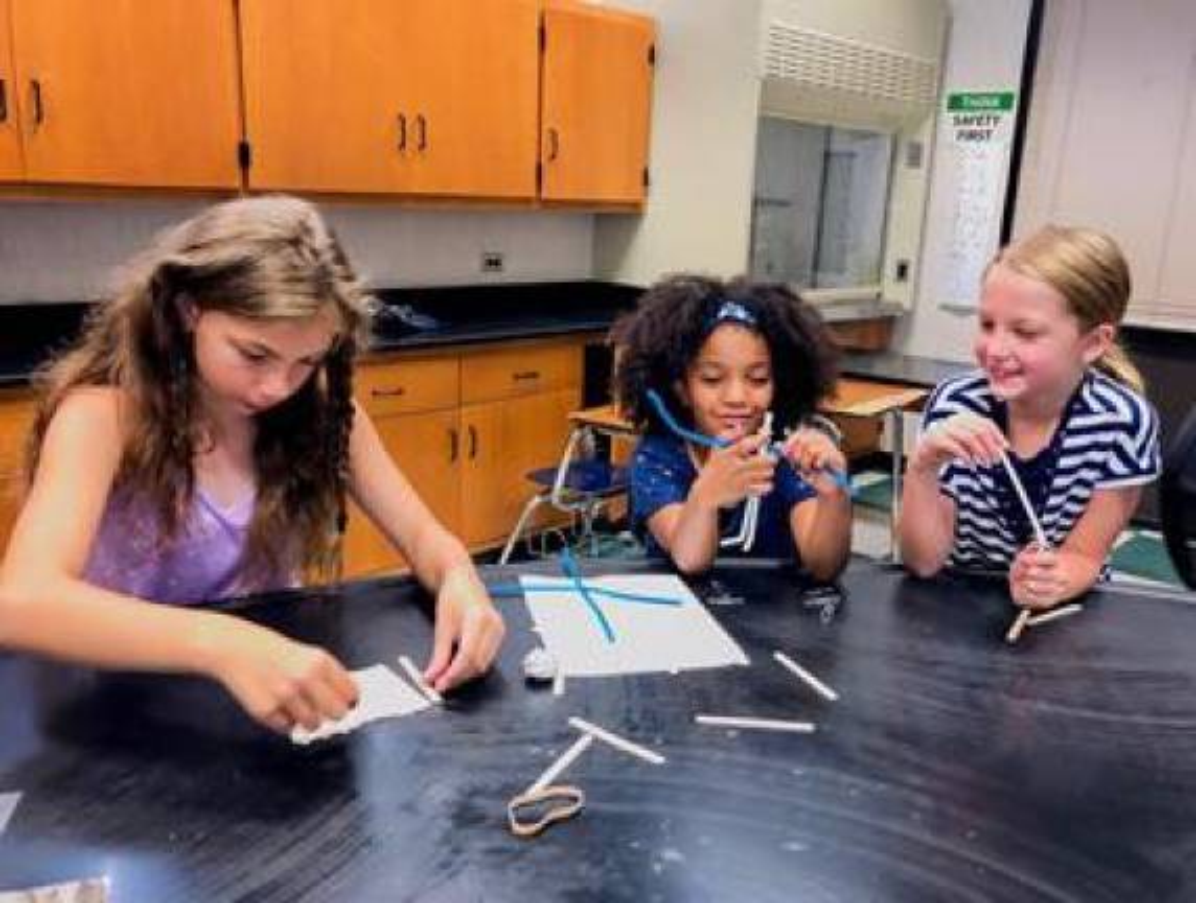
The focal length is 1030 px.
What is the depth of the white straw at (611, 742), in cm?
91.4
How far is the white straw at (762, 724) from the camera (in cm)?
95.4
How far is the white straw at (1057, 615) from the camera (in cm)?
125.3
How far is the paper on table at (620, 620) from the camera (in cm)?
114.5
